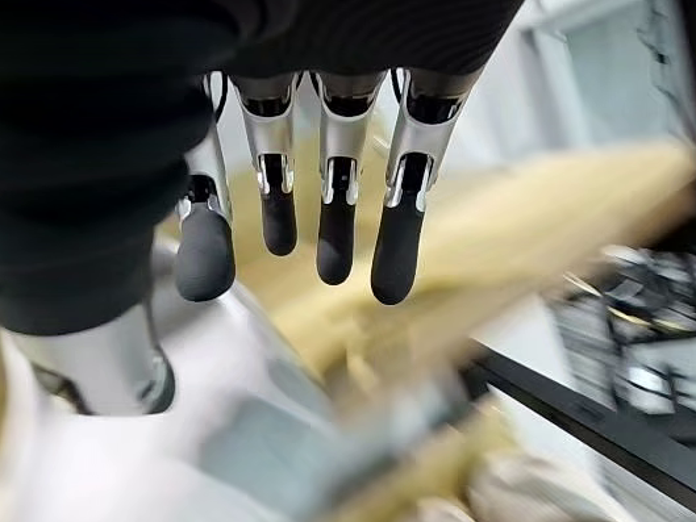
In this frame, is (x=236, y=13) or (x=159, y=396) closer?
(x=236, y=13)

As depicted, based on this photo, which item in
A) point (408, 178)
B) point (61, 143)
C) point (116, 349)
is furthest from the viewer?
point (408, 178)

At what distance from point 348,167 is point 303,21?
89 mm

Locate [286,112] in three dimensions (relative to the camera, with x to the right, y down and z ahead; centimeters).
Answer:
(-2.0, -4.8, 13.5)

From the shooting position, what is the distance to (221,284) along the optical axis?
12.2 centimetres

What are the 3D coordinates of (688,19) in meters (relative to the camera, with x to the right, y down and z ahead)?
(0.115, -0.082, 0.152)

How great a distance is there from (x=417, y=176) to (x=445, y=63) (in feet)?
0.174

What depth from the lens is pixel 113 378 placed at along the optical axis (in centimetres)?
8.0

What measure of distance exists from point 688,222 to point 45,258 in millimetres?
266

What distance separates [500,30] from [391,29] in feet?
0.075

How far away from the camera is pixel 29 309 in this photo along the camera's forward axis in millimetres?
60

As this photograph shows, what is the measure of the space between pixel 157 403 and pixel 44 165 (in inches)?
2.82

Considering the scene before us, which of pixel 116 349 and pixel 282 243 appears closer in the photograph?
pixel 116 349

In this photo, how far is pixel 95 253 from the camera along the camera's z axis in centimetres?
5.7

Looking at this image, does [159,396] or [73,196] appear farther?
[159,396]

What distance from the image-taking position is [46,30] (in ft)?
0.130

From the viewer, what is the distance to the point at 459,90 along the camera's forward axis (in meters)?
0.102

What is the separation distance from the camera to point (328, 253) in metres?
0.166

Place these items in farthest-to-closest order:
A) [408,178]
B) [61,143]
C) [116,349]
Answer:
[408,178]
[116,349]
[61,143]

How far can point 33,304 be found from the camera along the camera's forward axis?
60 mm

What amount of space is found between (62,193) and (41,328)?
27 millimetres

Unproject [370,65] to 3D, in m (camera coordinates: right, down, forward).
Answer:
(0.004, -0.037, 0.080)

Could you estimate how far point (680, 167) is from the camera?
0.748ft
